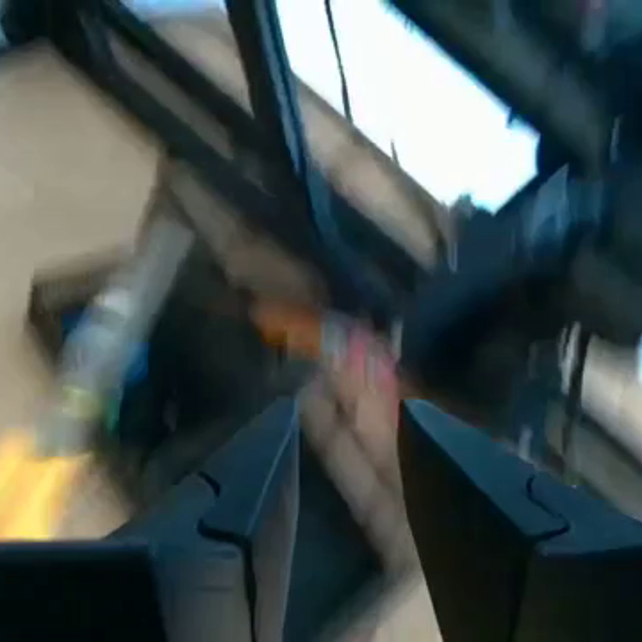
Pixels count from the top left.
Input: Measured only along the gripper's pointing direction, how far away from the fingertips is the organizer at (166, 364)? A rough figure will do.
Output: Roughly 161 millimetres
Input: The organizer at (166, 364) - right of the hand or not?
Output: Nope
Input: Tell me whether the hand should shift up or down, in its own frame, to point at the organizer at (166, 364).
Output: Down
